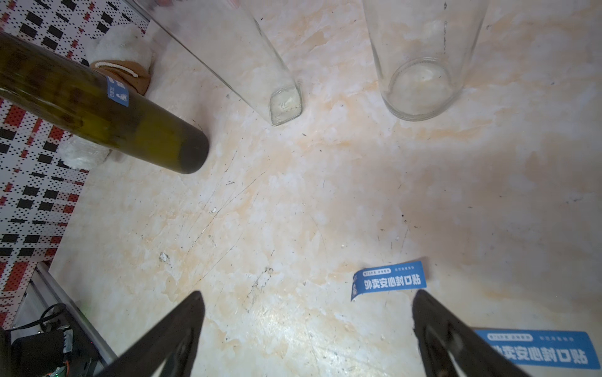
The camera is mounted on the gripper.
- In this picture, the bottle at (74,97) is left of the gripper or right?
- I'd say left.
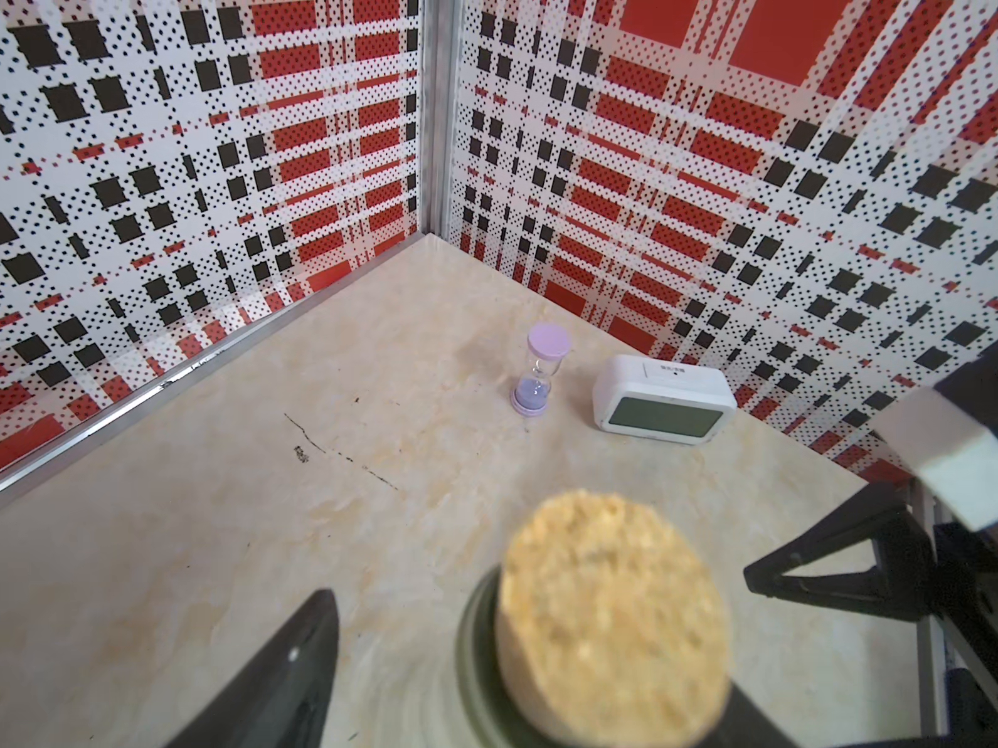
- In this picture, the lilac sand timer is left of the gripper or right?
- I'd say right.
